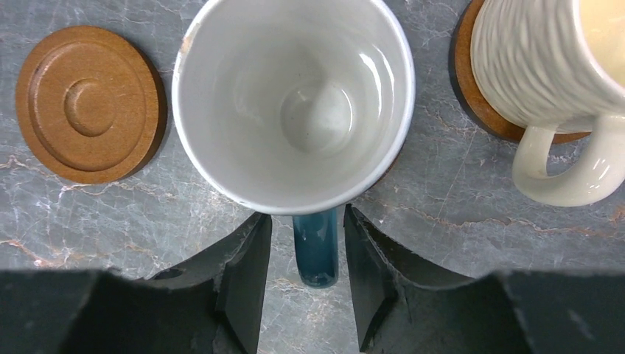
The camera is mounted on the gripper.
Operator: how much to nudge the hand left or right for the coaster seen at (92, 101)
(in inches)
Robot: 6.1 inches to the left
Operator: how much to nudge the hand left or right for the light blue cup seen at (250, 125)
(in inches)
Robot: 1.0 inches to the left
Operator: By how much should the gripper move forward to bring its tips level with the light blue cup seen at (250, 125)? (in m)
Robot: 0.024 meters
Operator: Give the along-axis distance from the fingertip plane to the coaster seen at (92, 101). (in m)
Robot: 0.104 meters
